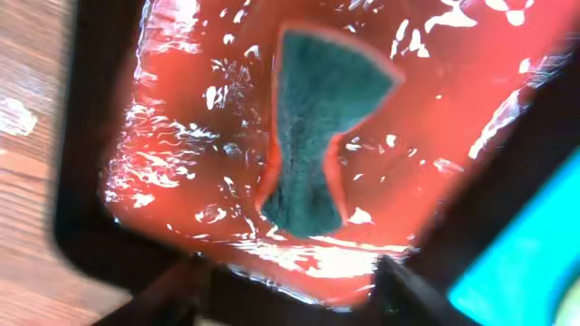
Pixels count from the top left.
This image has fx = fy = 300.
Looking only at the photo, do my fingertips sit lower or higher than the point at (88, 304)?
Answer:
Higher.
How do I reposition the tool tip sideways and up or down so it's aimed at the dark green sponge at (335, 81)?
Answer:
Right by 2.1 cm / up by 4.7 cm.
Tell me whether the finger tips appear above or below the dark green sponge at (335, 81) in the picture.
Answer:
Below.
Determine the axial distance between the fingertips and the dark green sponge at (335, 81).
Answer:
Roughly 6.8 cm.
